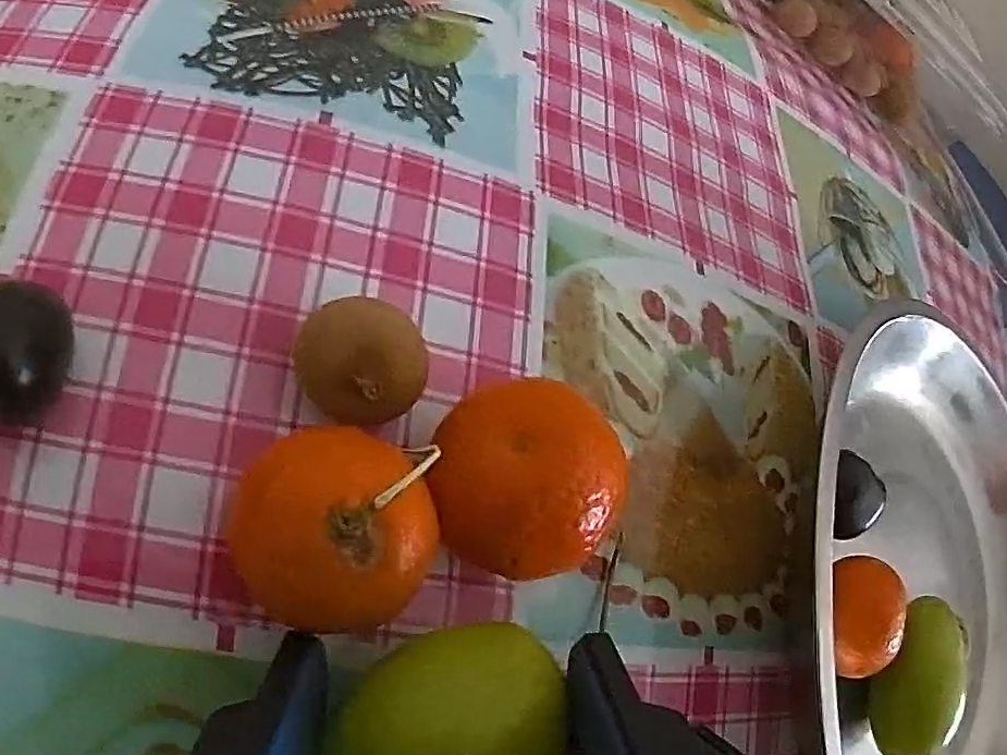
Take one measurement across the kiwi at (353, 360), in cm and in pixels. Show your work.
Physical span ≈ 2.7 cm
Edge pixels: (293, 350), (428, 373)
Apparent span = √((428 - 293)² + (373 - 350)²) = 137 px
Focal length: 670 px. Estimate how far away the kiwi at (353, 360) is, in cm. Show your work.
Distance = focal length · physical span / apparent span = 670 · 2.7 / 137 = 13.2 cm
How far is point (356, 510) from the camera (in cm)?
10.5
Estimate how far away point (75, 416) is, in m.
0.12
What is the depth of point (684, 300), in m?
0.19
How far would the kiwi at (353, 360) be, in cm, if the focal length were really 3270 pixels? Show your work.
Distance = focal length · physical span / apparent span = 3270 · 2.7 / 137 = 64.4 cm
